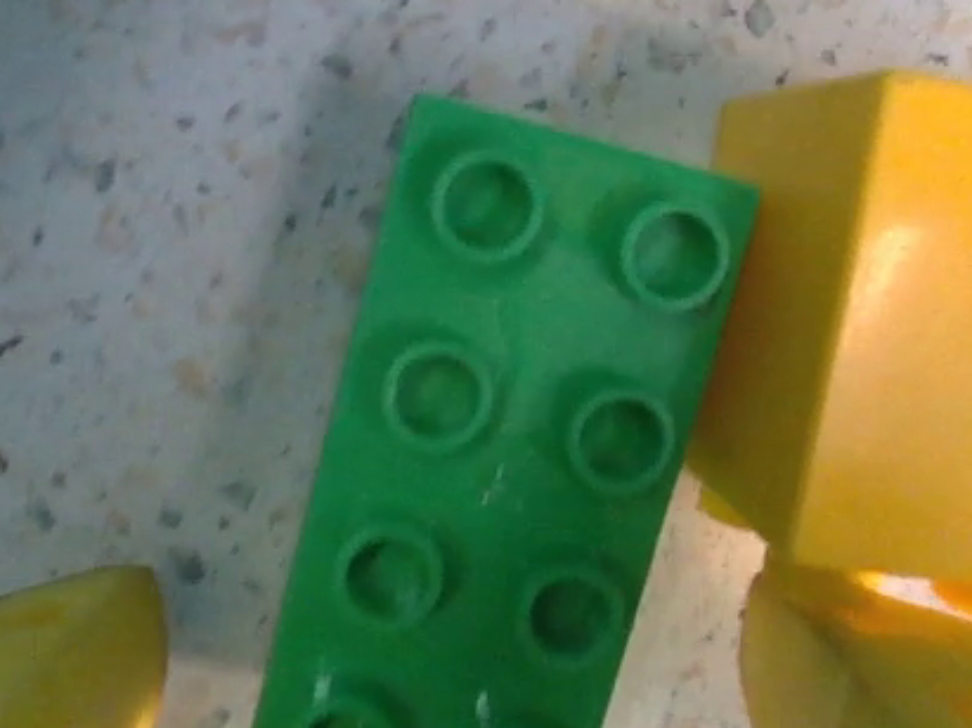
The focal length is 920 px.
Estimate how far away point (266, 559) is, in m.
0.10
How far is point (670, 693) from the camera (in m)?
0.10
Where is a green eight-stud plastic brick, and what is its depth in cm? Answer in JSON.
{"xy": [504, 462], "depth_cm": 7.9}
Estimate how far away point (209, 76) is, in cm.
9.3
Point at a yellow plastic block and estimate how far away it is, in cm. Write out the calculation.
Position in the image: (947, 332)
Edges: (930, 579), (971, 85)
Span in pixels = √((971 - 930)² + (579 - 85)²) = 496 px
True span ≈ 3.9 cm
Distance from the camera = focal length × true span / span in pixels = 920 × 3.9 / 496 = 7.2 cm
